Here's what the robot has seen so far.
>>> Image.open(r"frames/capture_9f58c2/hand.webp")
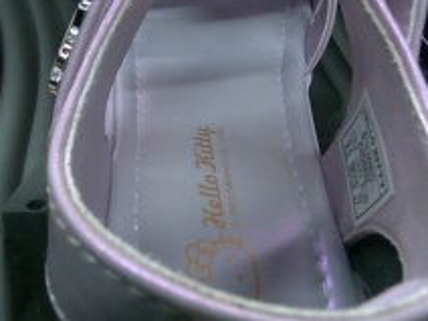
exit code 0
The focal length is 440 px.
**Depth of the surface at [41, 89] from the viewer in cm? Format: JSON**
{"value_cm": 20.3}

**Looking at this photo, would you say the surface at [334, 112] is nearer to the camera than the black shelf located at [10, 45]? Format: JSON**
{"value": false}

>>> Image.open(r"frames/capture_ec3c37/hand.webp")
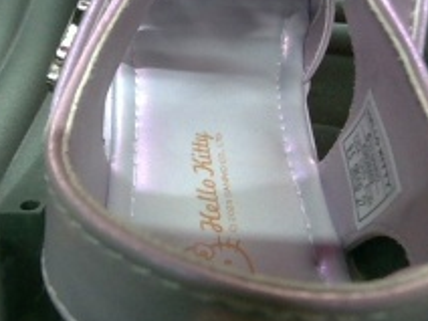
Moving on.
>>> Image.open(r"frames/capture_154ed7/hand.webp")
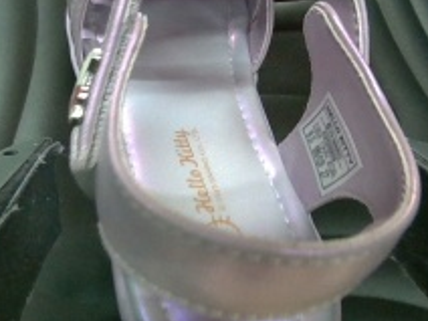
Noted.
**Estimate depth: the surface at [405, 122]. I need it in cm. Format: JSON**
{"value_cm": 18.2}

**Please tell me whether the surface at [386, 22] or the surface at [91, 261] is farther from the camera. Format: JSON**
{"value": "surface at [386, 22]"}

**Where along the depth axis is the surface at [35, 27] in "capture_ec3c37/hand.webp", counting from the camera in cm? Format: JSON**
{"value_cm": 15.7}

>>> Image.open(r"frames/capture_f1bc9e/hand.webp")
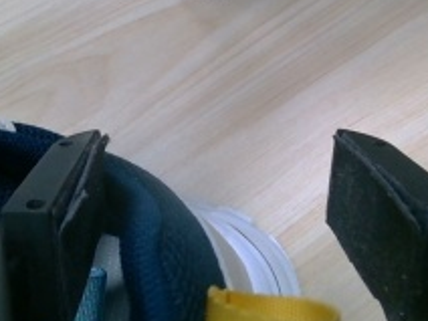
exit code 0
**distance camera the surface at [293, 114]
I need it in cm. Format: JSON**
{"value_cm": 19.5}

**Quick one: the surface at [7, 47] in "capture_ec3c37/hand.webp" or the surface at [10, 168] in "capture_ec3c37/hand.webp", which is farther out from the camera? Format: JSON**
{"value": "surface at [7, 47] in \"capture_ec3c37/hand.webp\""}

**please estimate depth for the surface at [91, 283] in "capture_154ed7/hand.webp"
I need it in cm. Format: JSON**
{"value_cm": 11.7}

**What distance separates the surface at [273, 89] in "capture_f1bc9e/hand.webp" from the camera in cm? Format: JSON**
{"value_cm": 19.7}

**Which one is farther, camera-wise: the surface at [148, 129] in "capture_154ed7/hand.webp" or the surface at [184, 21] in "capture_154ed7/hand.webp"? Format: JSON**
{"value": "surface at [184, 21] in \"capture_154ed7/hand.webp\""}

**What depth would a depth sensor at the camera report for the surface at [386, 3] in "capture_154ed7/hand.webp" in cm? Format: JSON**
{"value_cm": 22.1}

